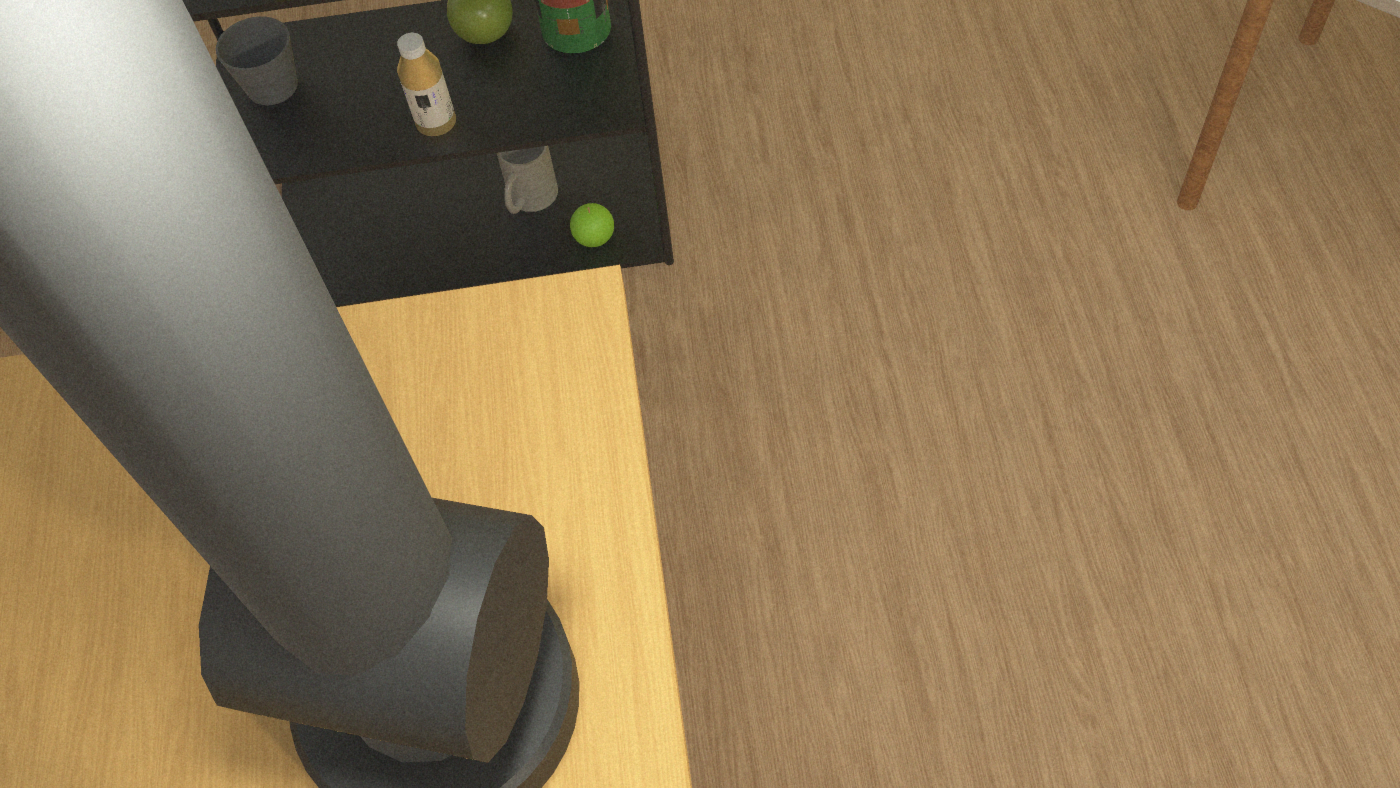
Looking through the camera, the surface at (1300,225) is about 190 cm away.
Looking through the camera, the surface at (377,731) is about 59 cm away.
Looking through the camera, the surface at (315,748) is about 68 cm away.
Looking through the camera, the surface at (182,303) is about 36 cm away.
